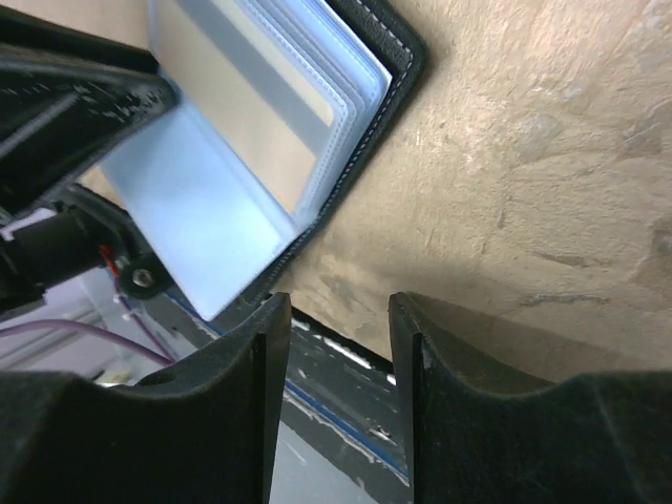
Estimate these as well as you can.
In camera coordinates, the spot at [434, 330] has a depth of 0.105 m.
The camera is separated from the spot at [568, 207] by 0.094 m.
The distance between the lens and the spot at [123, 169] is 0.192 m.
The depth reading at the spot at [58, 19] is 0.247 m.
